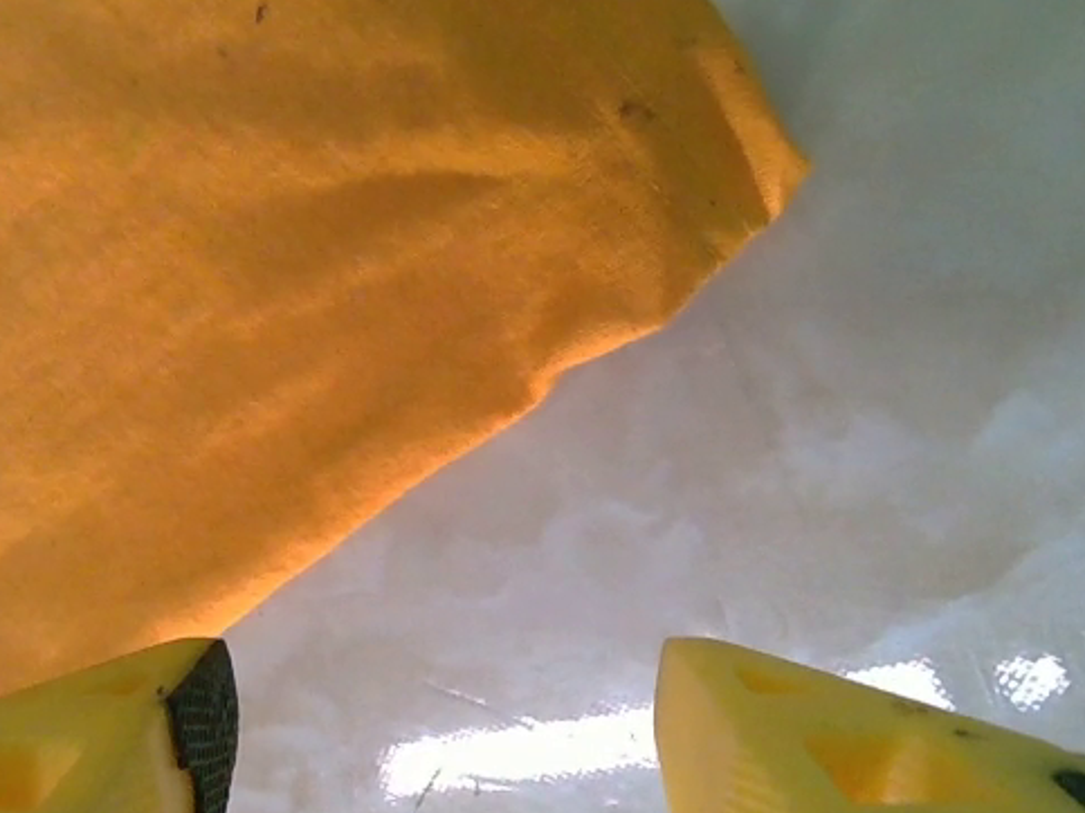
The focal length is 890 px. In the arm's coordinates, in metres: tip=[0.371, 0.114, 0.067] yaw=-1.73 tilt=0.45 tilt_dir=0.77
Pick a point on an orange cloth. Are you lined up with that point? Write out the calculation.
Orange cloth: pixel (196, 160)
Where the gripper would land: (566, 501)
Error right in the picture ≈ -0.067 m
Error up in the picture ≈ 0.056 m
Picture right, in the arm's axes = (cos(yaw), sin(yaw)) = (cos(-1.73), sin(-1.73)) = (-0.159, -0.987)
Picture up, in the arm's axes = (-sin(yaw), cos(yaw)) = (0.987, -0.159)
Move = error right × picture right + error up × picture up = -0.067 × (-0.159, -0.987) + 0.056 × (0.987, -0.159) = (0.066, 0.057) m
New position = tip + move = (0.371, 0.114) + (0.066, 0.057) = (0.437, 0.171) m
Distance to move = √(0.066² + 0.057²) = 0.087 m
Lined up (within 0.02 m)? 0.087 ≥ 0.02, so no
